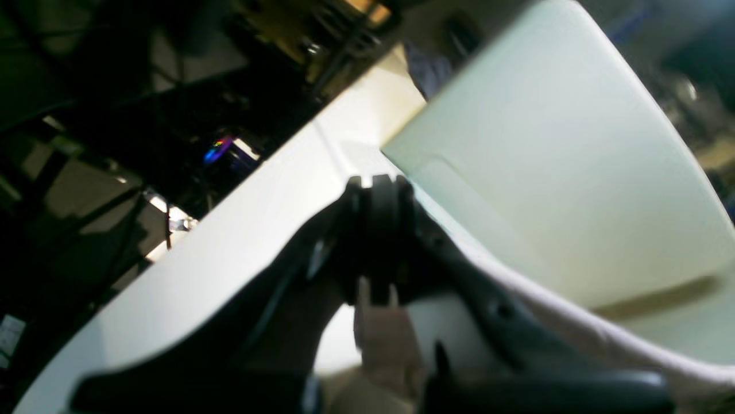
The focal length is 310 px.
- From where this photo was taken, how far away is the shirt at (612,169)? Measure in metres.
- 0.61 metres.
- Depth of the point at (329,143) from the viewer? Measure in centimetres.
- 66 centimetres.
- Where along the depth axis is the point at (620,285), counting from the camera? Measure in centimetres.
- 77 centimetres.
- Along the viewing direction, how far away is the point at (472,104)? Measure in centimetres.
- 63 centimetres.
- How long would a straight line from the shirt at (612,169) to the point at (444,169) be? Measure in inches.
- 13 inches.
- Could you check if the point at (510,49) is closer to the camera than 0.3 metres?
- No.
